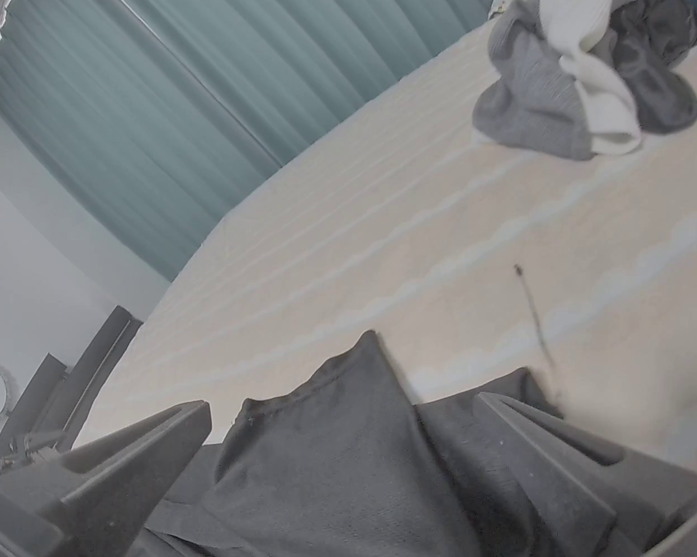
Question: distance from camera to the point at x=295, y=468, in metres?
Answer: 0.167 meters

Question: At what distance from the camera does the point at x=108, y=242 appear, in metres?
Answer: 1.923 meters

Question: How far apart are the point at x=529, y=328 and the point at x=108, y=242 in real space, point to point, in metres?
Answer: 2.743 meters

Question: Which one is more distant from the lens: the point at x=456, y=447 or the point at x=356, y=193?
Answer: the point at x=356, y=193

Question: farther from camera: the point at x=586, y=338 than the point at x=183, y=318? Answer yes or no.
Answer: no

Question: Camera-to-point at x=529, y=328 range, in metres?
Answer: 0.140 meters

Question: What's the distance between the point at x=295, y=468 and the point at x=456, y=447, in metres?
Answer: 0.105 meters

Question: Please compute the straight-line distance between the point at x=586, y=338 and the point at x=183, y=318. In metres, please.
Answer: 0.717 meters

